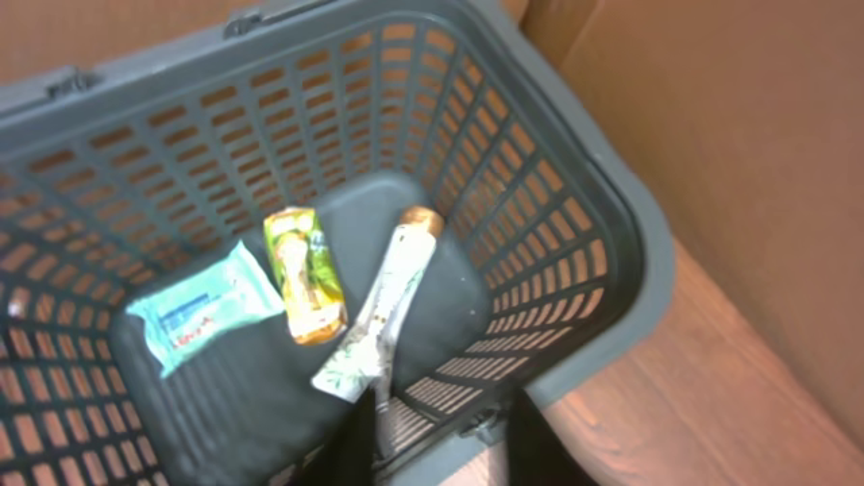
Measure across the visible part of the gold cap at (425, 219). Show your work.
Actual span ≈ 4.6 cm
Endpoints: (404, 211), (443, 226)
Span in the image = √((443 - 404)² + (226 - 211)²) = 42 px
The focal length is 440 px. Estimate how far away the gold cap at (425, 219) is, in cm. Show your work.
Depth = focal length · actual span / span in the image = 440 · 4.6 / 42 = 48.2 cm
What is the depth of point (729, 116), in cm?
48.5
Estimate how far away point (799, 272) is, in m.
0.51
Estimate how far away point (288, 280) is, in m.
0.43
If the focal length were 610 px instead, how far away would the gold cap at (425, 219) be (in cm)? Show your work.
Depth = focal length · actual span / span in the image = 610 · 4.6 / 42 = 66.8 cm
